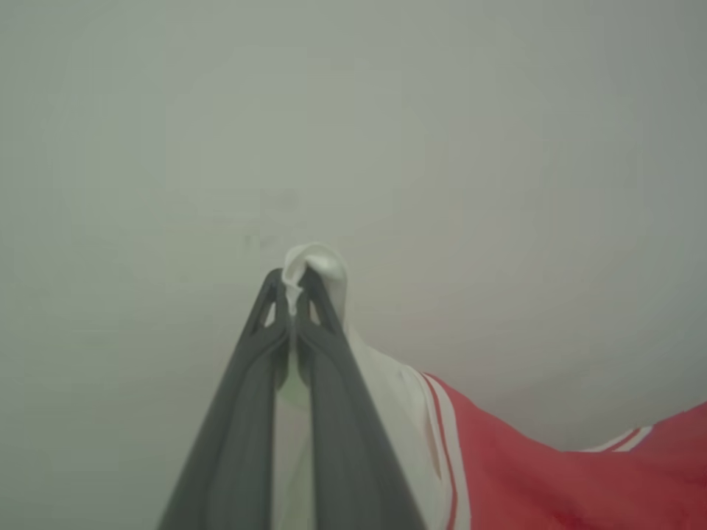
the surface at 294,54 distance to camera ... 241 mm
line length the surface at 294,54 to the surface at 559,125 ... 191 mm
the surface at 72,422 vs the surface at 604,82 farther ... the surface at 604,82
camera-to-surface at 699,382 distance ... 385 mm
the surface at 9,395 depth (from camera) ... 237 mm
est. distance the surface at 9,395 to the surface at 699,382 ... 621 mm
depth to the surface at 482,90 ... 263 mm
